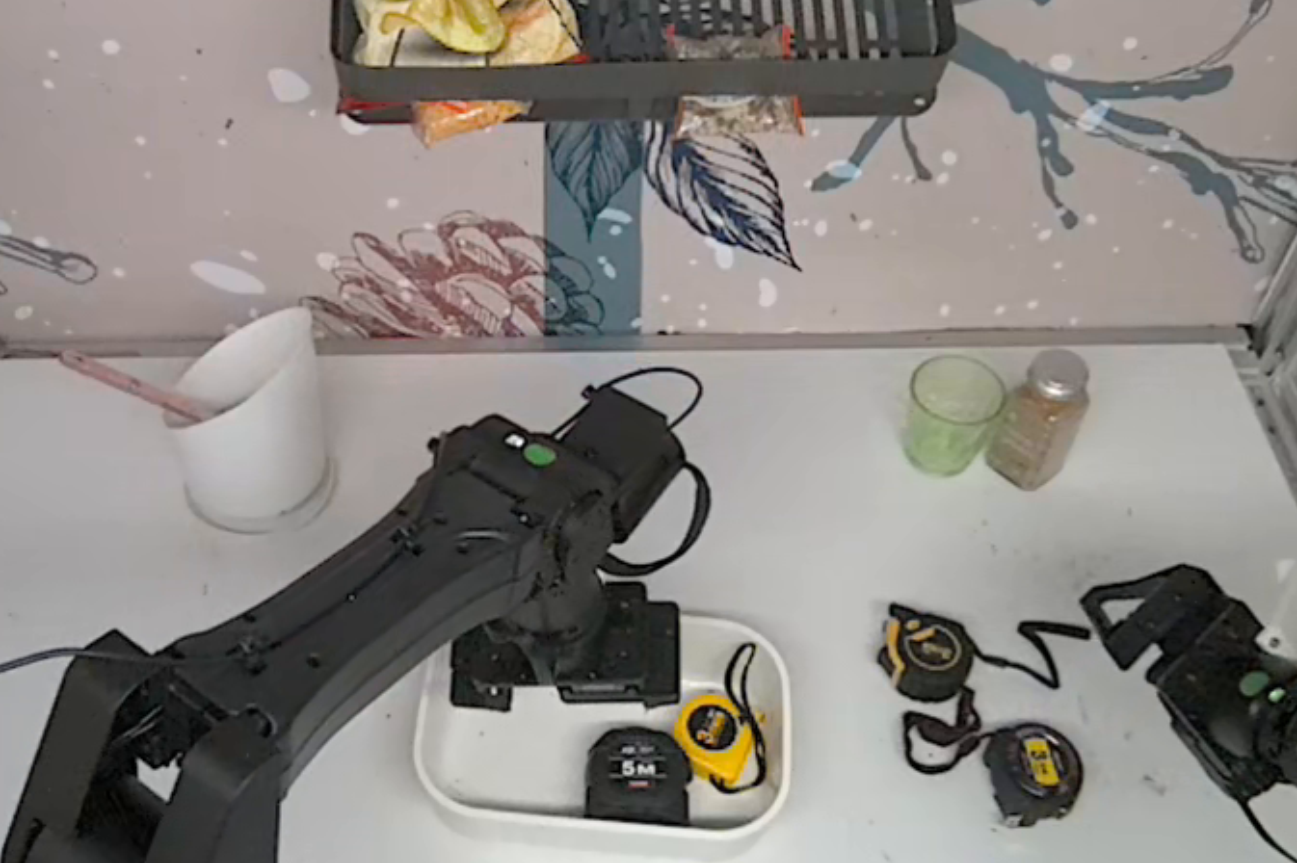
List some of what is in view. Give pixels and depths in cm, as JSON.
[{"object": "white pitcher", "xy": [261, 461], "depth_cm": 104.4}]
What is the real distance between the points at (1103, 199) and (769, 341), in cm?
30.6
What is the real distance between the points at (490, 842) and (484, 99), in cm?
49.0
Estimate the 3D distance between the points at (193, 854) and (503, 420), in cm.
27.4
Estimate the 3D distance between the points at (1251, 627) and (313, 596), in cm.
50.5
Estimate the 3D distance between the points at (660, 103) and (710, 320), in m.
0.380
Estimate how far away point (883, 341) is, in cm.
125.2
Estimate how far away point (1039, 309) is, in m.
1.268
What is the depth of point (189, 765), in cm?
49.6
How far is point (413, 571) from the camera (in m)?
0.597
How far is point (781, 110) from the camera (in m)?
0.917
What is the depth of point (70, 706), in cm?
52.9
